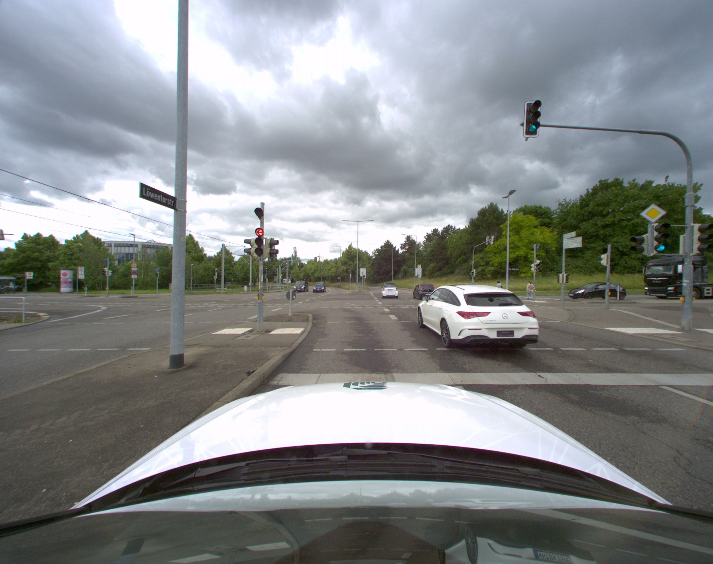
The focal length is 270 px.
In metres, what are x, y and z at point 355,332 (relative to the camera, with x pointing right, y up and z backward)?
(-0.19, -1.54, -7.97)

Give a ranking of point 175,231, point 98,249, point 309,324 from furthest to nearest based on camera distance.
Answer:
point 98,249, point 309,324, point 175,231

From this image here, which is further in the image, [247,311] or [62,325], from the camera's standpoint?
[247,311]

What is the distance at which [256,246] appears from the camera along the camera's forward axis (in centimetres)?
820

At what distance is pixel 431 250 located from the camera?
249 feet

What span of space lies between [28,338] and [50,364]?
14.2ft

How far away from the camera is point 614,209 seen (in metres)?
44.9

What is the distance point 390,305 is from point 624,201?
48.2 m

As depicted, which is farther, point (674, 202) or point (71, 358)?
point (674, 202)

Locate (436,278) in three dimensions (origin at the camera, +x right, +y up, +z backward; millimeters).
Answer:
(19558, 606, -69399)

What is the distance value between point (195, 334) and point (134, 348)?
1.71 meters

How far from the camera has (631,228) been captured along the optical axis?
40832 millimetres

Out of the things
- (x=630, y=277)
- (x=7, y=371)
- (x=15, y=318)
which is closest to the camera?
(x=7, y=371)

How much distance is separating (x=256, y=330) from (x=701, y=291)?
32.9 meters

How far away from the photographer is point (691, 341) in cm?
647

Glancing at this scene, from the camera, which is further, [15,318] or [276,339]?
[15,318]

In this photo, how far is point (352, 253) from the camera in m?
62.0

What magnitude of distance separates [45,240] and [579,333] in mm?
84393

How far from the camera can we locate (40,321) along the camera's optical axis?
11.0 m

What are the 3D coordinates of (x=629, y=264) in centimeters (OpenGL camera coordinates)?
(4045, 235, -4022)

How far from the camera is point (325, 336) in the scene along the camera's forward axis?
294 inches

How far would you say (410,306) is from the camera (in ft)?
53.4

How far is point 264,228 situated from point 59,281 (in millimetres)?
70124
